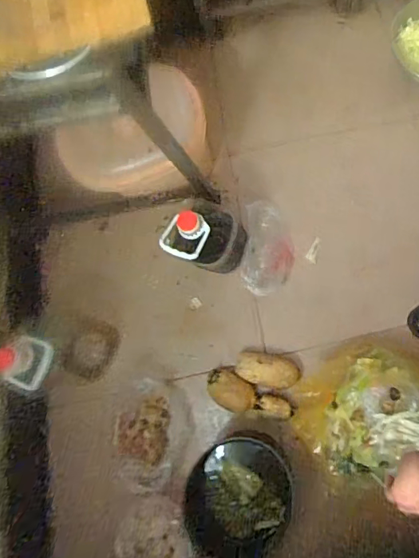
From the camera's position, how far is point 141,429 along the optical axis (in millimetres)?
1337

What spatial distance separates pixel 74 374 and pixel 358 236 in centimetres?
88.3

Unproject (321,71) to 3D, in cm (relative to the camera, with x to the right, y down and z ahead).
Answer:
(38.1, -71.6, 136.2)

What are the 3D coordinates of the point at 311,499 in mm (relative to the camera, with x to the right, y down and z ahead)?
(269, 517, 1226)

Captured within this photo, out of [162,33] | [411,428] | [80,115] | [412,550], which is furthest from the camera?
[162,33]

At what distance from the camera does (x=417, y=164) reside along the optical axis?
1.342 meters

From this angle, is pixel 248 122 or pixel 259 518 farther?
pixel 248 122

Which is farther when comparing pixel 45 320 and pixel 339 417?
pixel 45 320

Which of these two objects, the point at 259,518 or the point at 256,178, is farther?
the point at 256,178

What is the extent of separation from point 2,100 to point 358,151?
106.2cm

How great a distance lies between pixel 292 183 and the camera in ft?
4.424

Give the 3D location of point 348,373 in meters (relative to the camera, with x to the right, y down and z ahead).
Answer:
(0.340, 0.212, 1.096)

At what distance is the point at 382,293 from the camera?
4.340 ft

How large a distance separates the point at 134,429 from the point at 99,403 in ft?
0.379

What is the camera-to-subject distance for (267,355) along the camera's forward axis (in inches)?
50.77

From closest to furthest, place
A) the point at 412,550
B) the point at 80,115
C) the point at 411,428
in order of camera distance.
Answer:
the point at 80,115
the point at 411,428
the point at 412,550

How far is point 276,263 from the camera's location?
1.303 meters

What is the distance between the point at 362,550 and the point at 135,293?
85.1cm

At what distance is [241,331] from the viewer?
4.309 feet

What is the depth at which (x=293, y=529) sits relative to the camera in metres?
1.174

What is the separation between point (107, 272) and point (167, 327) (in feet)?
0.792

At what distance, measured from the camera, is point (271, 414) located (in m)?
1.235

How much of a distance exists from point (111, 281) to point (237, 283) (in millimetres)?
368
